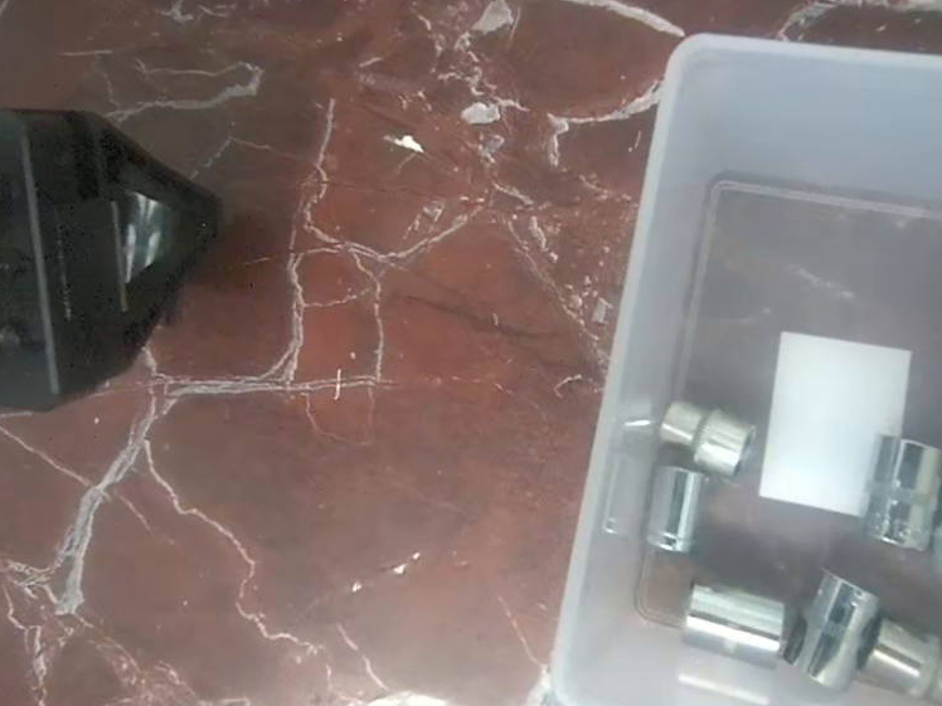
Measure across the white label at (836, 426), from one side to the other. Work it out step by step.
Physical size ~ 3.4 cm
Edge pixels: (769, 415), (892, 435)
Size in pixels = sqrt((892 - 769)**2 + (435 - 415)**2) = 125 px
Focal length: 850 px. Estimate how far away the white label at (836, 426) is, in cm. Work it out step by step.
Depth = focal length * physical size / size in pixels = 850 * 3.4 / 125 = 23.1 cm
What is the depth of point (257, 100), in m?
0.31
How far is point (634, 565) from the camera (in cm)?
23.9
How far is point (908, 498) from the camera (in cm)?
22.5
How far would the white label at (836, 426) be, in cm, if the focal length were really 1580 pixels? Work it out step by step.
Depth = focal length * physical size / size in pixels = 1580 * 3.4 / 125 = 43.0 cm
